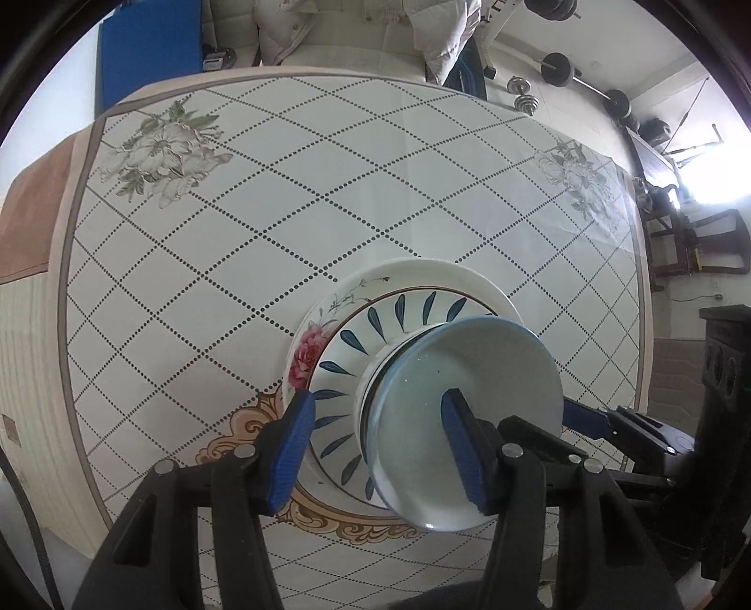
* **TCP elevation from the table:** 10.7 cm
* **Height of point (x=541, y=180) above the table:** 0.0 cm
